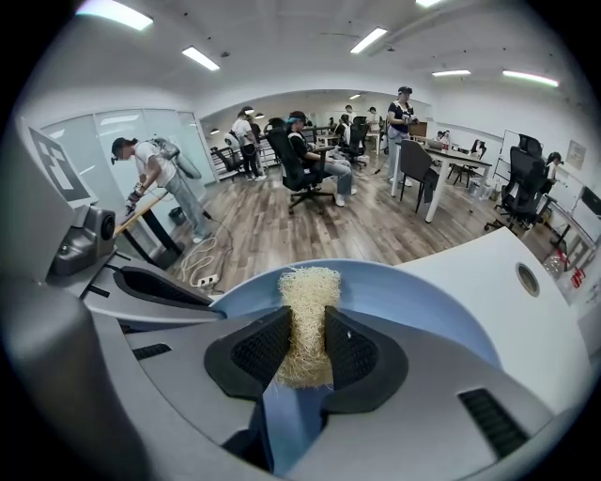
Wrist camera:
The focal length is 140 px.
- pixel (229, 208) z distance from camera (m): 2.26
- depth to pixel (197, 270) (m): 1.25
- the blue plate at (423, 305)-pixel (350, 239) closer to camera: blue plate at (423, 305)
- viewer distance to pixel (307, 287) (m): 0.11
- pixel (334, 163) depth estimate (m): 1.45
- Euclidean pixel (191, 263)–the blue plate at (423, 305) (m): 1.91
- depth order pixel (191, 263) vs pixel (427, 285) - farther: pixel (191, 263)
